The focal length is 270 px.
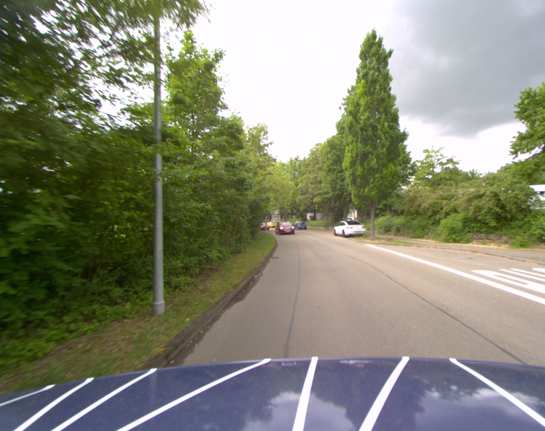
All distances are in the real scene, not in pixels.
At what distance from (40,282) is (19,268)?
58 cm

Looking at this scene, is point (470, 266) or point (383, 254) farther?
point (383, 254)

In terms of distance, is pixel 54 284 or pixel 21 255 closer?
pixel 21 255

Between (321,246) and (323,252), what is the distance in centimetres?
300

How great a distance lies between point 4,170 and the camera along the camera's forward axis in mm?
2668

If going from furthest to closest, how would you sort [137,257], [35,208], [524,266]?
[524,266]
[137,257]
[35,208]

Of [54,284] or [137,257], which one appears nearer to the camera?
[54,284]

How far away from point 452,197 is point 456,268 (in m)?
9.05

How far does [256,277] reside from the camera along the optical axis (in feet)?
27.5

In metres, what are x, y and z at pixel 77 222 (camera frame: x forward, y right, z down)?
(3.64, -2.25, 0.09)

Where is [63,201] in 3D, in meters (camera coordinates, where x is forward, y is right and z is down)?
(3.47, -2.28, -0.15)

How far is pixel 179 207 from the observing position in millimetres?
6750

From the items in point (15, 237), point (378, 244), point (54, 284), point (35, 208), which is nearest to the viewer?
point (15, 237)

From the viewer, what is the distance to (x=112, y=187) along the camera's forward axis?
3.66 meters

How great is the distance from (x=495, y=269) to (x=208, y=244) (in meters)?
8.60

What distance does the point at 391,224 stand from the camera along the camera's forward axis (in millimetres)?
21772

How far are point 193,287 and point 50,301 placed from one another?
2.82 m

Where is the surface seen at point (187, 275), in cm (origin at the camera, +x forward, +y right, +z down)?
(655, -185, 139)

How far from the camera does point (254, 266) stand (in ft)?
31.1

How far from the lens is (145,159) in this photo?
11.7 ft

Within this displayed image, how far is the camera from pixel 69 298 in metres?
3.80

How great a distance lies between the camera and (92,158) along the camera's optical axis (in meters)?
3.12

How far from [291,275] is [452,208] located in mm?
11545
